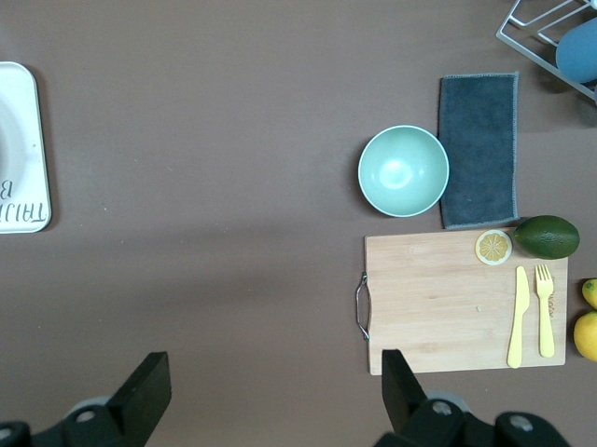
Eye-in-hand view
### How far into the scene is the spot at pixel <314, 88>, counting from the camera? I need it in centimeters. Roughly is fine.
The depth is 56 centimeters.

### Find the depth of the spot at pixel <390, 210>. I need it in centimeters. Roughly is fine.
Depth: 54 centimeters.

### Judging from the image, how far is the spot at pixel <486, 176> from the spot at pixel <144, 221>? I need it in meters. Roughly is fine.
About 0.56 meters apart.

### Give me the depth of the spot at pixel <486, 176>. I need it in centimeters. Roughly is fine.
57 centimeters from the camera.

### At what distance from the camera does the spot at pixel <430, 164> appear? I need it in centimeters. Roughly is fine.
Approximately 55 centimeters.

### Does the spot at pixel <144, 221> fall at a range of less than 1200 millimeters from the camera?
Yes

